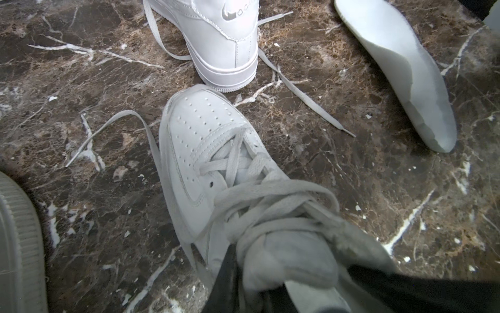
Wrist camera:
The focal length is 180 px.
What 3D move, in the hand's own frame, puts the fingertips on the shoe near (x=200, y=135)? I'd say 1.4 inches to the left, 1.4 inches up and 2.7 inches forward.
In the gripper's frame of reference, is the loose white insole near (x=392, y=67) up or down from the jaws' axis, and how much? Move 3.0 inches up.
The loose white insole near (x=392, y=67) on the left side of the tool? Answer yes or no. No.
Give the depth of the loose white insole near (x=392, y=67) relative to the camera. It's 8.8 inches away.
